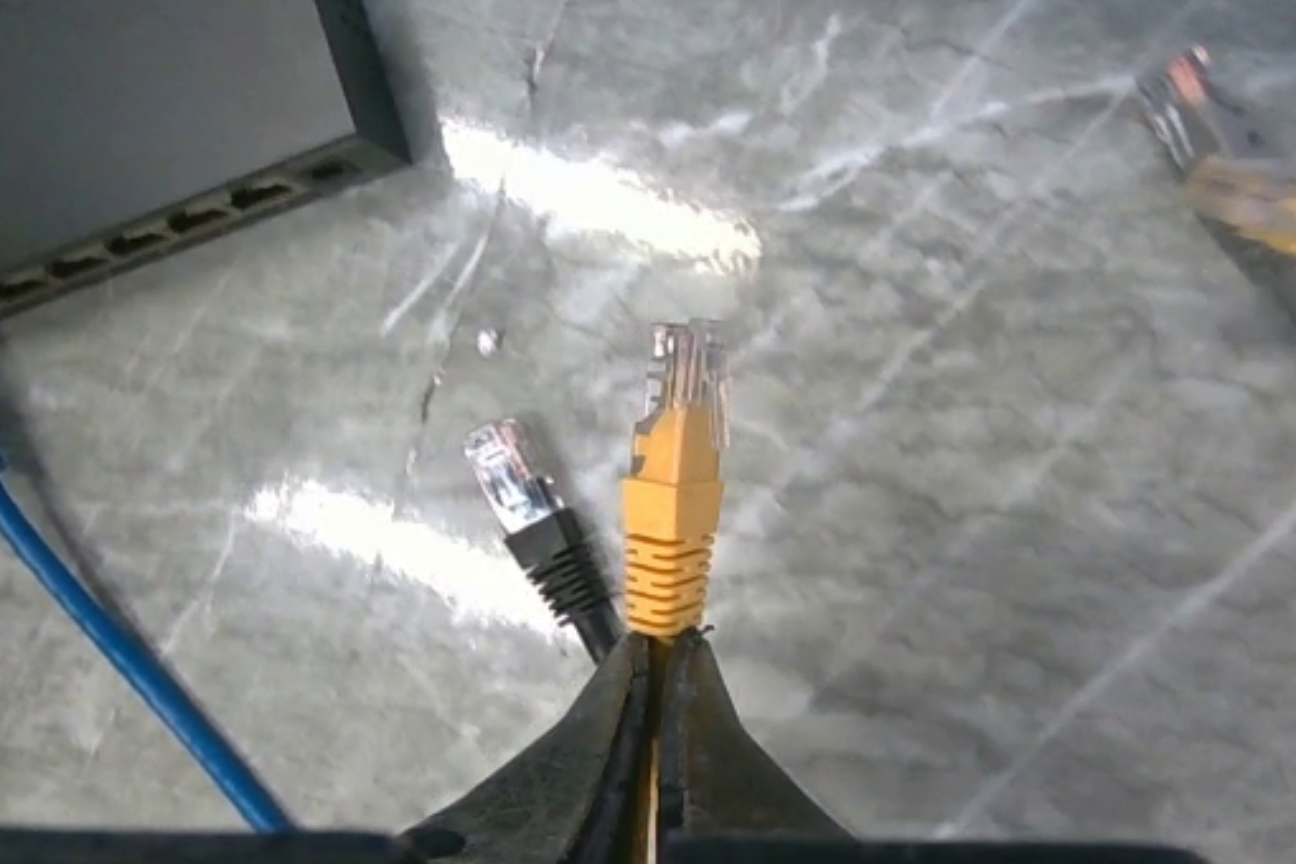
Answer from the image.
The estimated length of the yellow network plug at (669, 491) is 4.3 centimeters.
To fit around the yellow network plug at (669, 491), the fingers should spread 1.3 centimeters.
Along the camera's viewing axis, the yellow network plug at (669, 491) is 13.4 centimeters out.
